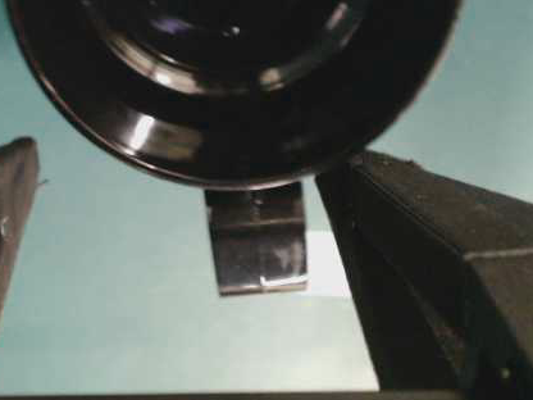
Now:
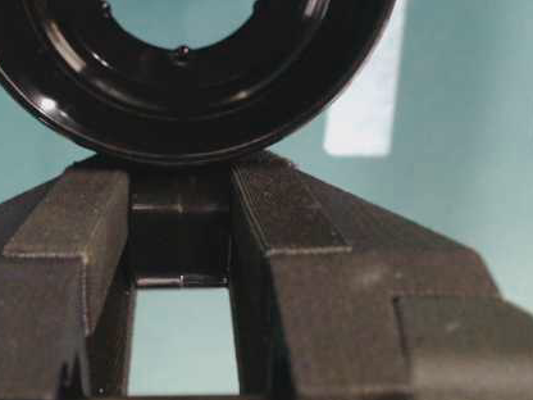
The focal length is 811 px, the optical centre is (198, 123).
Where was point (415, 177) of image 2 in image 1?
[466, 72]
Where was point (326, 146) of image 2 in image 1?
hidden
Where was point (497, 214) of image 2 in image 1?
out of view
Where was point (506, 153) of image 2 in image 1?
out of view
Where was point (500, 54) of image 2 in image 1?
out of view
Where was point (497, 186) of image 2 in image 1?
out of view
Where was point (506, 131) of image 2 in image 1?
out of view
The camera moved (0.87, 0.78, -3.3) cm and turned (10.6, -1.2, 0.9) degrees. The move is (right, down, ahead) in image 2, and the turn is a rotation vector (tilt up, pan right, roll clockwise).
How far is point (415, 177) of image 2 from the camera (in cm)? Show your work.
Match in image 1: (466, 72)
Lens distortion: small
Corrected for the turn = (466, 72) rotated by (-10.6, 1.2, -0.9) degrees = (487, 218)
Shift in x = 487 − 415 = 72 px
Pixels from centre = 487 − 198 = 289 px
Depth = (focal length × move right − pixels from centre × move ahead) ÷ shift = (811 × 0.87 − 289 × (-3.3)) ÷ 72 = (705.57 − (-953.7)) ÷ 72 = 1659.27 ÷ 72 = 23.0 cm
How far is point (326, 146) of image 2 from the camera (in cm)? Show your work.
Match in image 1: hidden, so can't triangulate
Estimated depth ≈ 22.9 cm
